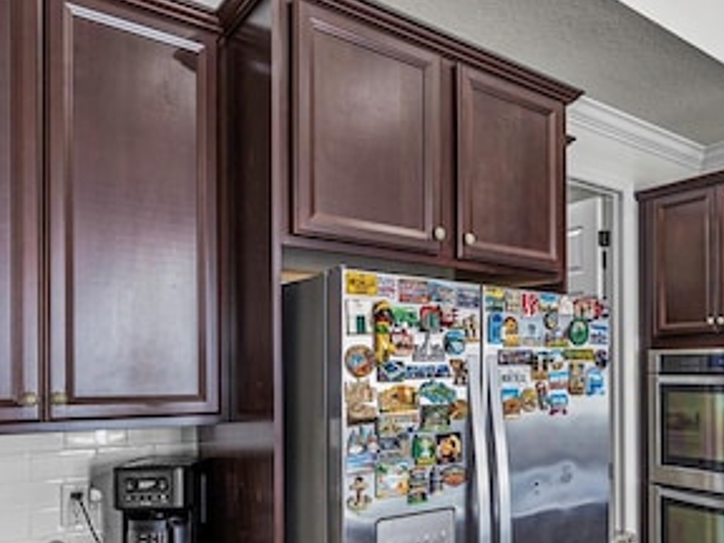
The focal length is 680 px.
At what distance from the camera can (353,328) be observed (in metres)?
1.57

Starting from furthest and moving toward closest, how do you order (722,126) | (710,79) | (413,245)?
(722,126)
(710,79)
(413,245)

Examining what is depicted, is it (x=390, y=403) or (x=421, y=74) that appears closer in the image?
(x=390, y=403)

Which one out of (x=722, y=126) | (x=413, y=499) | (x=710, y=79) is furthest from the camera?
(x=722, y=126)

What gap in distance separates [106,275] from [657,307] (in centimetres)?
259

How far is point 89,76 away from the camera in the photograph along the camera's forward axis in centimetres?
193

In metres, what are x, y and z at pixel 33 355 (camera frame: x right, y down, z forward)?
(-0.75, 0.22, 1.74)

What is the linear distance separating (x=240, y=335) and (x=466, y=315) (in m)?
0.63

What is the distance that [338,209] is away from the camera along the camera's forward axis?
183 centimetres

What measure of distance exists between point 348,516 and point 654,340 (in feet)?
7.84

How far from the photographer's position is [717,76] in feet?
9.74

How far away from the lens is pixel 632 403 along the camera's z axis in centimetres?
332

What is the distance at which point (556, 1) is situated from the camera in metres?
2.53

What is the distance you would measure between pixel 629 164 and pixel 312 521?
2.80m

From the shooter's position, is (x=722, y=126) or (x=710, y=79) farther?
(x=722, y=126)

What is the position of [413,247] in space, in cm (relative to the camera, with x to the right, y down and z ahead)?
(16, -5, 194)

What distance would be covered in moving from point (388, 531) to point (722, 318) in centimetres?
223

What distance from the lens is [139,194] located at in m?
1.93

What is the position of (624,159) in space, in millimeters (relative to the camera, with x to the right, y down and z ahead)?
(1403, -576, 3577)

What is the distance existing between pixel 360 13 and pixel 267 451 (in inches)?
45.0

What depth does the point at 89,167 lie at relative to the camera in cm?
188

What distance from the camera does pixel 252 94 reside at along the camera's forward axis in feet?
6.41
